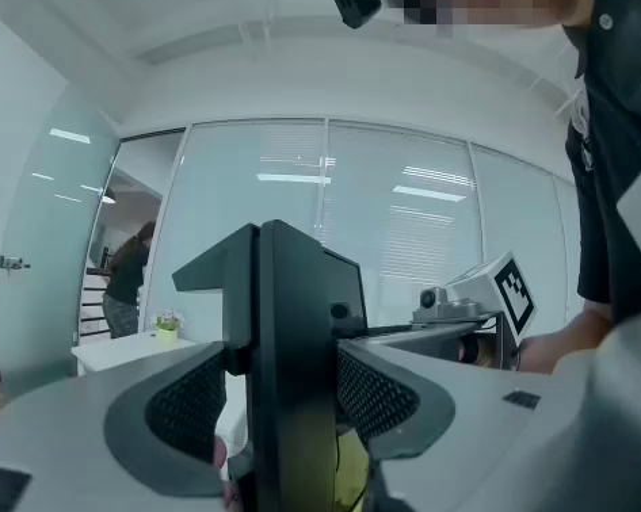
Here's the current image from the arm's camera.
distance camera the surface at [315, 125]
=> Its depth is about 1.30 m.
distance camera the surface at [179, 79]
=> Its depth is about 1.34 m.
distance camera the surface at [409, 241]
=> Its depth is about 1.22 m.
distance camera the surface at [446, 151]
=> Its depth is about 1.32 m.
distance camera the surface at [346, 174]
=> Its depth is about 1.26 m.
